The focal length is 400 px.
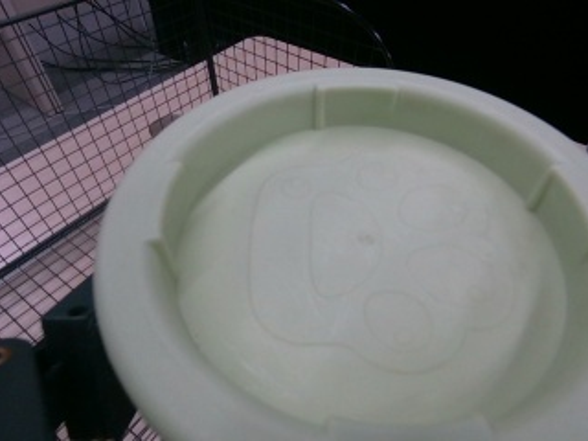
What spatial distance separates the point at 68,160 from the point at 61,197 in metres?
0.055

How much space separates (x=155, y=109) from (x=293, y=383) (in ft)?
1.505

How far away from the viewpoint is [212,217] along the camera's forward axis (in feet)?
0.269

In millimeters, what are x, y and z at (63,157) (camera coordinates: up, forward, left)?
(61, 389, 219)

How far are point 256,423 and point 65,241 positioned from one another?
0.350 metres

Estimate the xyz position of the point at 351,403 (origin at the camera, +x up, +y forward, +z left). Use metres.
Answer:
(-0.027, 0.058, -0.009)

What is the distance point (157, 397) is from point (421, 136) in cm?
8.0

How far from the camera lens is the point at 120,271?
0.205ft

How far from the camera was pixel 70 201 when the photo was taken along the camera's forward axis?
379 millimetres

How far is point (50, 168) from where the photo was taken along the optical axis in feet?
1.349

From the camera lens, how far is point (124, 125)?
0.461 meters

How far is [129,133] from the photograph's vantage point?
0.453m

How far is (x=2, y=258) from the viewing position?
331mm

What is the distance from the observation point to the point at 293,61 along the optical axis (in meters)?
0.586

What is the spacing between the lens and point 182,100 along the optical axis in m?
0.500

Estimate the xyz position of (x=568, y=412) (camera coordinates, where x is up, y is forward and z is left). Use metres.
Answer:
(-0.023, 0.047, -0.033)
